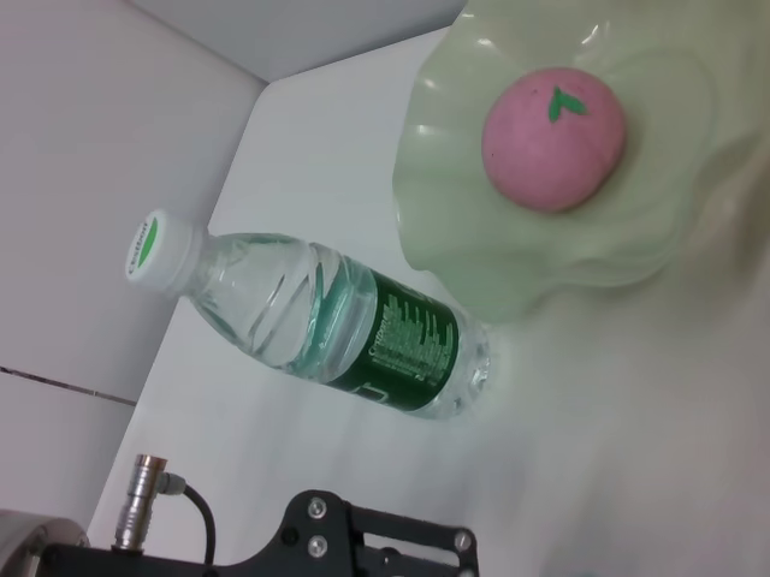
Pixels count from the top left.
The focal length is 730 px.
How wide must the gripper open to fit around the pink peach near (552, 137)?
Options: 6.1 cm | 2.9 cm
6.1 cm
Give the depth of the pale green fruit plate near (481, 253) relative to the camera.
Options: 35.8 cm | 16.6 cm | 77.3 cm | 7.7 cm
35.8 cm
The pink peach near (552, 137) is how far from the camera?
Options: 21.8 cm | 48.0 cm | 32.3 cm
32.3 cm
